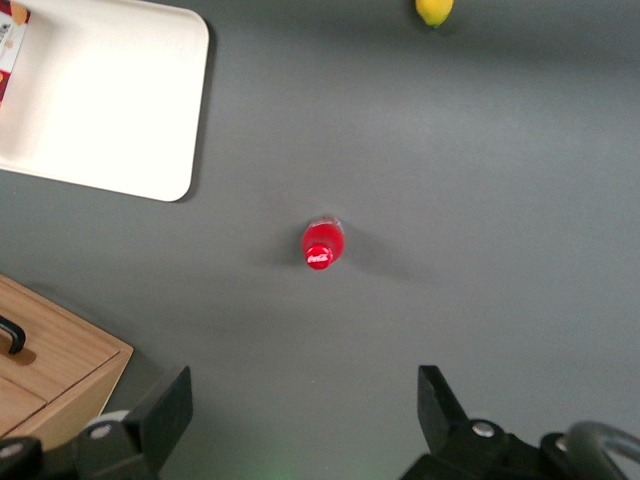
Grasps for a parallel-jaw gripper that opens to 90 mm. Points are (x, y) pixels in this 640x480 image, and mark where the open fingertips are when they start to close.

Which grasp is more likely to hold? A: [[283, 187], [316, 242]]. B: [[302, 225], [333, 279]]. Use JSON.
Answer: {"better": "B", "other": "finger_hits_object"}

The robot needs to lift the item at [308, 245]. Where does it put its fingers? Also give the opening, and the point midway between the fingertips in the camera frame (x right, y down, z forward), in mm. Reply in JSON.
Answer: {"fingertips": [[297, 270], [342, 231]], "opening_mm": 71, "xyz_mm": [-5, 12, 457]}

